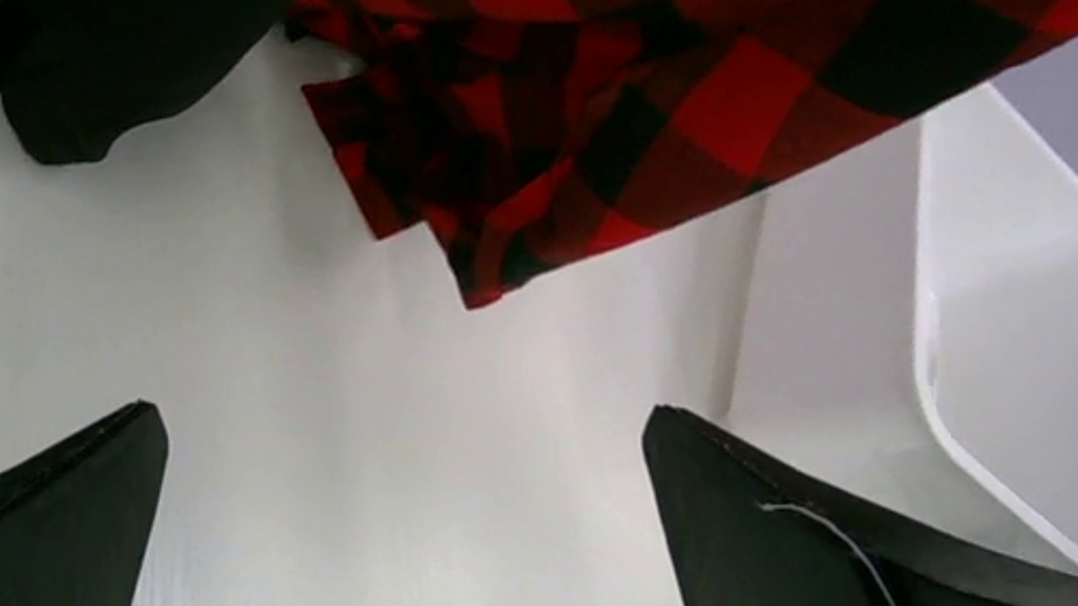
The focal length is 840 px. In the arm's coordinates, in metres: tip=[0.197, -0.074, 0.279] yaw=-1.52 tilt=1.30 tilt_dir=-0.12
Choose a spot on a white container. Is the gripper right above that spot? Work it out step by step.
White container: at (921, 363)
Going straight down, the gripper lands at: (97, 551)
Gap right in the image ≈ 0.374 m
Gap up in the image ≈ 0.104 m
Image right, in the arm's axes = (cos(yaw), sin(yaw)) = (cos(-1.52), sin(-1.52)) = (0.051, -0.999)
Image up, in the arm's axes = (-sin(yaw), cos(yaw)) = (0.999, 0.051)
Move = gap right * image right + gap up * image up = 0.374 * (0.051, -0.999) + 0.104 * (0.999, 0.051) = (0.123, -0.368) m
New position = tip + move = (0.197, -0.074) + (0.123, -0.368) = (0.320, -0.442) m
Distance to move = sqrt(0.123^2 + (-0.368)^2) = 0.388 m
Lined up (within 0.02 m)? 0.388 >= 0.02, so no
